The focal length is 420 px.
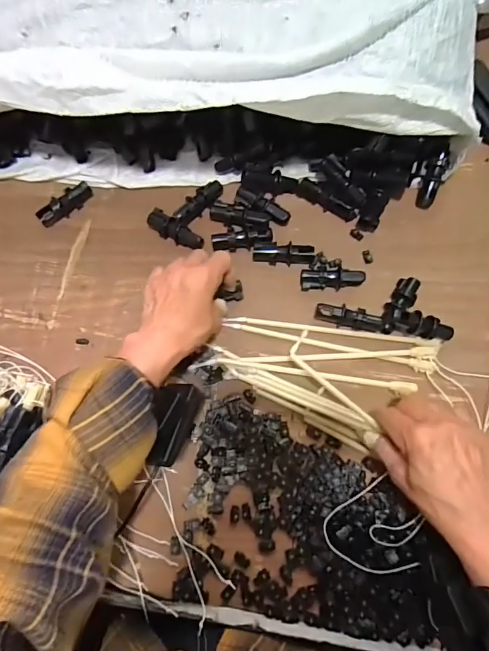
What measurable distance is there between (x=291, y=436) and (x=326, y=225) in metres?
0.241

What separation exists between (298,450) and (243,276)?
0.199 m

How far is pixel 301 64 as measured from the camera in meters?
0.396

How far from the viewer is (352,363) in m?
0.445

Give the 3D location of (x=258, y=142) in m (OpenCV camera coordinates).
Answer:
(0.015, -0.202, 0.461)

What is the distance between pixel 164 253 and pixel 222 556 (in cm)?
31.7

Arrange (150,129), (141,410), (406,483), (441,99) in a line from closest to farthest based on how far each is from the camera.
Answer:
(141,410), (406,483), (441,99), (150,129)

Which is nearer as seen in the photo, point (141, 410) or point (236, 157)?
point (141, 410)

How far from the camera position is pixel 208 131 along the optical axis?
492mm

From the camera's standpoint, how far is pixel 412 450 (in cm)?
33.3

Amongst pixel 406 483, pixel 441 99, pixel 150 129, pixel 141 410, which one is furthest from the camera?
pixel 150 129

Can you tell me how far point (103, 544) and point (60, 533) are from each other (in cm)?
4.9

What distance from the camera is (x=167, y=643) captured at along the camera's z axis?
35.3 centimetres

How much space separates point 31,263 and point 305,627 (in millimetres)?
458

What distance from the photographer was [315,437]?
41.7cm

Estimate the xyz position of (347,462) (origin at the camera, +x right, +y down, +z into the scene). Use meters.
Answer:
(0.100, 0.134, 0.412)

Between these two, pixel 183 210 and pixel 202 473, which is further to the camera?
pixel 183 210

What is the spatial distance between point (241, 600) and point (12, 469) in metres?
0.235

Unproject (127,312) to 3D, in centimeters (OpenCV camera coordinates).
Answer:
(-12.8, -1.4, 45.1)

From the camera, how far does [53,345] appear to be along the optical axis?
441 millimetres

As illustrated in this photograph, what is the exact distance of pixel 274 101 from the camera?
1.189 feet

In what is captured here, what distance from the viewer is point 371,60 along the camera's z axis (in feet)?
1.306

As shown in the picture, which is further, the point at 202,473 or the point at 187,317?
the point at 202,473
